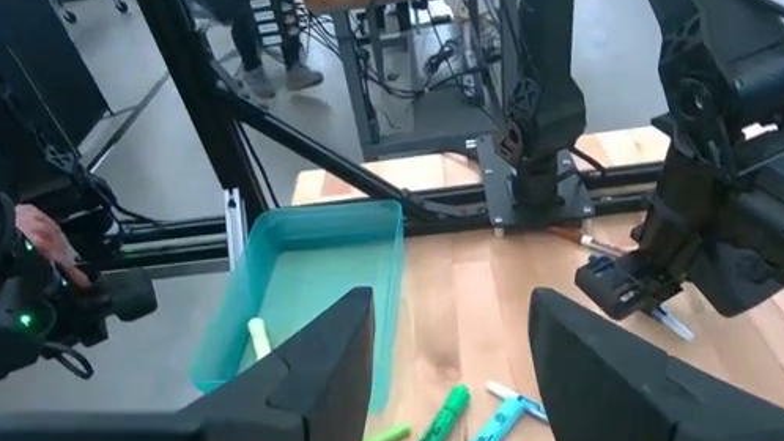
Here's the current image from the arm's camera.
The yellow-green marker near (395, 433): left or right of the hand? Left
If the hand keeps moving straight where it points, how far until the fingertips are level with the yellow-green marker near (395, 433)? In m, please. 0.271m
Hand frame: the yellow-green marker near (395, 433)'s up/down offset from the tool axis? In m, please. Down 0.270m
